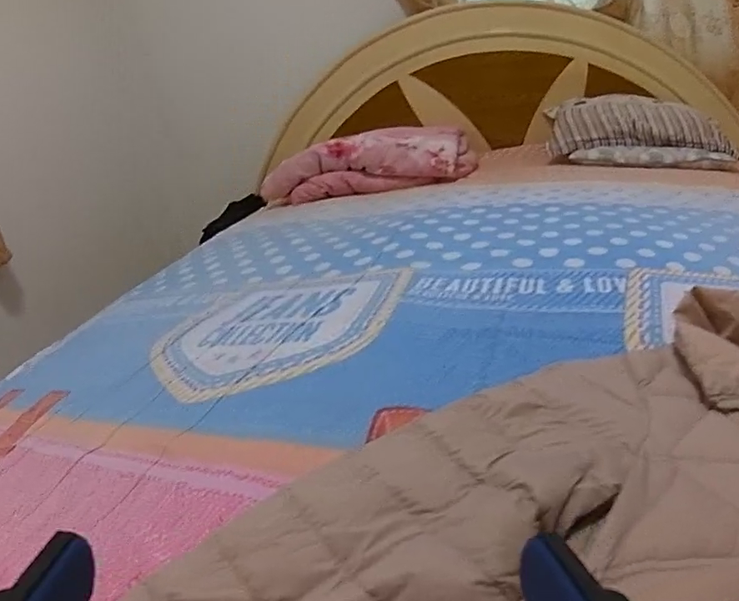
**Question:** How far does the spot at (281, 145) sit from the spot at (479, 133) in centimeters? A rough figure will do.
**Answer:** 75 cm

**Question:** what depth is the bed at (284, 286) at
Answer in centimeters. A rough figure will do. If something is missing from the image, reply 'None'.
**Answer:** 77 cm

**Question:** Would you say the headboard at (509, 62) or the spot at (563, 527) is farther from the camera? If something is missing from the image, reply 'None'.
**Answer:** The headboard at (509, 62)

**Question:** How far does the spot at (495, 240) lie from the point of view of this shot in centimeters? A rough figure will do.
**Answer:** 81 cm

